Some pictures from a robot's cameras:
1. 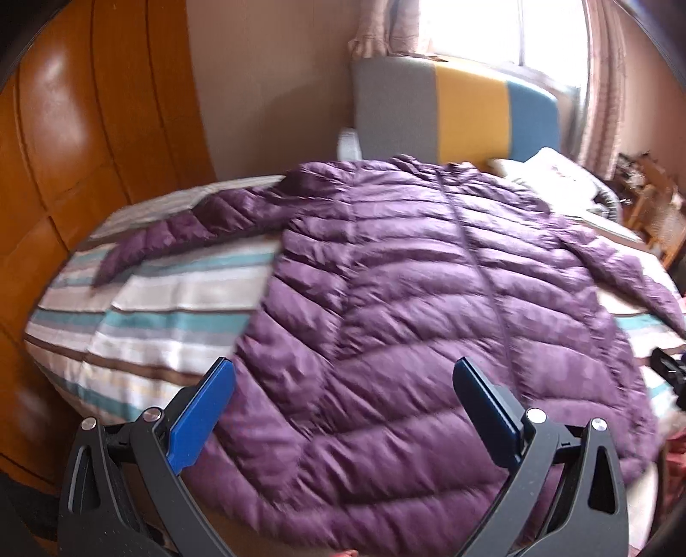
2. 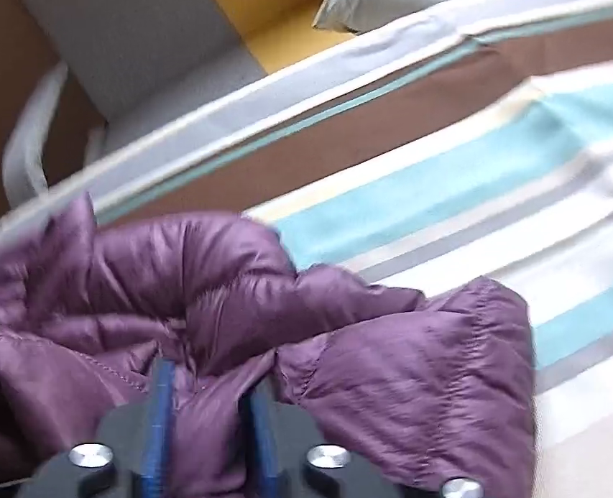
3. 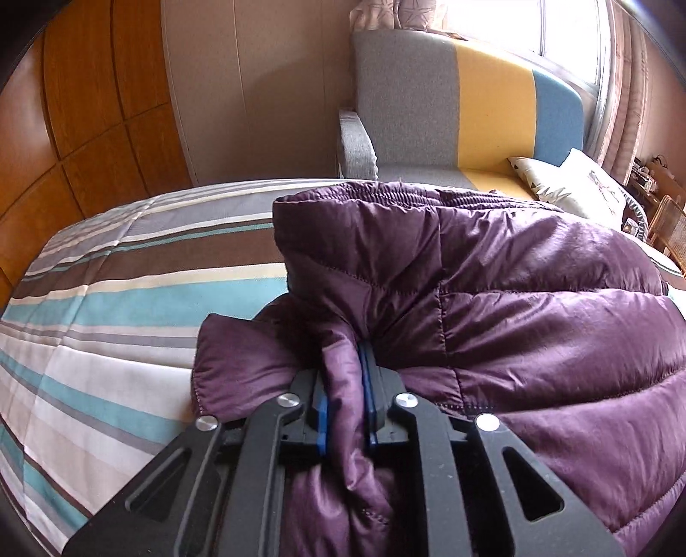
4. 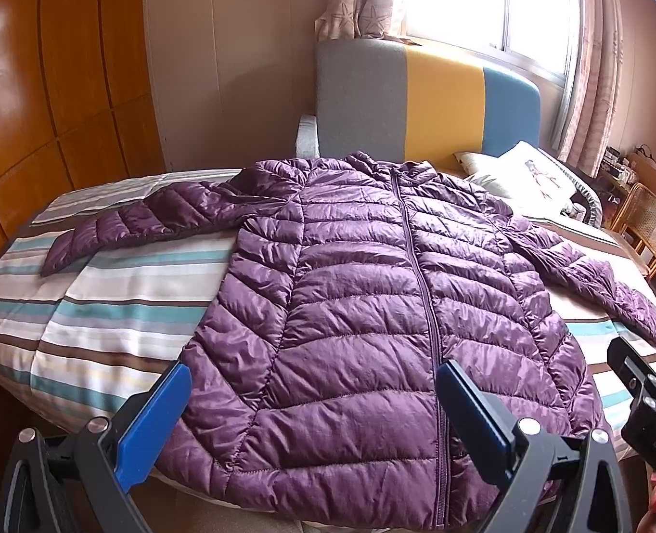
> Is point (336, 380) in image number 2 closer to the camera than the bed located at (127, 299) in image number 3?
Yes.
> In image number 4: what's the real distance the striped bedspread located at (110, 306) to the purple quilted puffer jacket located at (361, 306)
Roughly 29.5 cm.
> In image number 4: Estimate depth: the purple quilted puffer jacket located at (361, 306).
Roughly 26.1 cm.
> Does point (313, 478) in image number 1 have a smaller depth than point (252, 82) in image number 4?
Yes.
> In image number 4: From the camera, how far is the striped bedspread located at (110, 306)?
Roughly 29.0 cm.
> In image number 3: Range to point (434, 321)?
Roughly 10.4 cm.
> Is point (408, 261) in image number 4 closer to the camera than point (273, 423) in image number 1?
No.
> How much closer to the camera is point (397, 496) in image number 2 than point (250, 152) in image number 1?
125.9 cm.
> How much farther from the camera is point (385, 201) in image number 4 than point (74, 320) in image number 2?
24.4 cm.
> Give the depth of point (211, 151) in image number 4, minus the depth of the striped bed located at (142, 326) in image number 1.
118.8 cm.
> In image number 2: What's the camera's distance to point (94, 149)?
Roughly 82.5 cm.
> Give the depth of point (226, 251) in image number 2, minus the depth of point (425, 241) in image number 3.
5.6 cm.
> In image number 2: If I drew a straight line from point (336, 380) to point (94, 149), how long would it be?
Roughly 86.9 cm.
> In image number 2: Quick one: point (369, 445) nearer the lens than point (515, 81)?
Yes.
